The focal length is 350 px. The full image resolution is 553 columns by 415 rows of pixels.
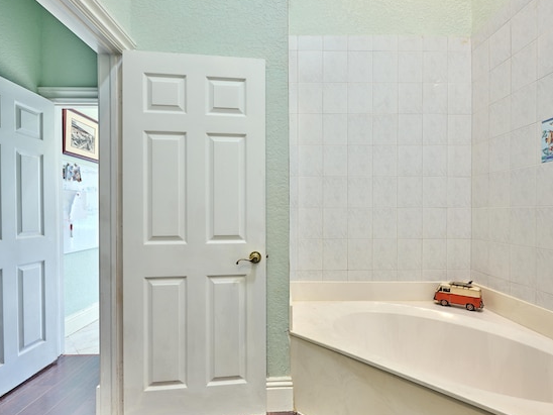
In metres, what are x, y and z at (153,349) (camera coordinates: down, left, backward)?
(0.75, 0.64, -1.84)

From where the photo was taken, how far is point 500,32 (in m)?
2.17

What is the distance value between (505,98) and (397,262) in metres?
1.26

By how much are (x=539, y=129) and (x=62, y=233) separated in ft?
10.9

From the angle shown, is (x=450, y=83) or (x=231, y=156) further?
(x=450, y=83)

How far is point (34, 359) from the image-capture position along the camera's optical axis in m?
2.45

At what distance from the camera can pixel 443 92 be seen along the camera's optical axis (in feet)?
8.18

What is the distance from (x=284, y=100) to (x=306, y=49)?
2.66 ft

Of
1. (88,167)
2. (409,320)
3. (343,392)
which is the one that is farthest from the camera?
(88,167)

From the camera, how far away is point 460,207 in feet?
8.18

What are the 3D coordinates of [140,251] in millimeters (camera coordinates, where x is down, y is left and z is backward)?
(231, 704, -1827)

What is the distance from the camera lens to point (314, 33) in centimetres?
256

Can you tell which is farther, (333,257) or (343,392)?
(333,257)

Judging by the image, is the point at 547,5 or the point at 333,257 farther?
the point at 333,257

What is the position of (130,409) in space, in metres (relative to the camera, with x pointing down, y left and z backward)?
(1.05, 0.76, -1.82)

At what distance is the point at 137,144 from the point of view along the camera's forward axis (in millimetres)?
1827

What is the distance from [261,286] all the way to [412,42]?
202 cm

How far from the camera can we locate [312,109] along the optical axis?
8.33 feet

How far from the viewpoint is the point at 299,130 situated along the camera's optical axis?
2543 mm

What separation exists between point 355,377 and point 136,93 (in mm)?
1797

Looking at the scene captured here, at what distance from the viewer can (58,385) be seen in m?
2.30

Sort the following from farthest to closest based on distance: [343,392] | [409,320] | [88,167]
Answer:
[88,167] → [409,320] → [343,392]

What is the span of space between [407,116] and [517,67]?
70 centimetres
